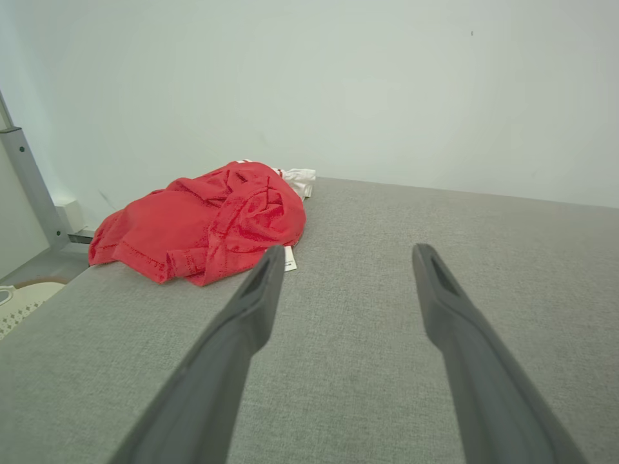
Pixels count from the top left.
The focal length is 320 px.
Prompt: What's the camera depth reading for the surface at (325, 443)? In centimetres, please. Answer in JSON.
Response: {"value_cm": 18.3}

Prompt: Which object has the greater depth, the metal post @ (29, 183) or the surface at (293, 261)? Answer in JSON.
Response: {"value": "metal post @ (29, 183)"}

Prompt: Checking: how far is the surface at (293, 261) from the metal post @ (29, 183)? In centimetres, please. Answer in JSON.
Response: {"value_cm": 82.7}

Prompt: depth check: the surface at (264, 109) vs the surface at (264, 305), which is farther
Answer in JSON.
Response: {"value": "surface at (264, 109)"}

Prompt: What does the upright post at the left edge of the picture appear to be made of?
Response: It appears to be made of metal.

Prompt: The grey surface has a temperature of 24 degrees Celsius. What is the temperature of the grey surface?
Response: 24 degrees Celsius

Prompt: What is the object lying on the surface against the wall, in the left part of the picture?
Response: It is a crumpled piece of red fabric, possibly a garment.

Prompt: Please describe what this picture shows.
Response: The picture shows two dark gripper fingers extending over a grey, textured surface, with a crumpled red cloth item resting near a pale wall on the left.

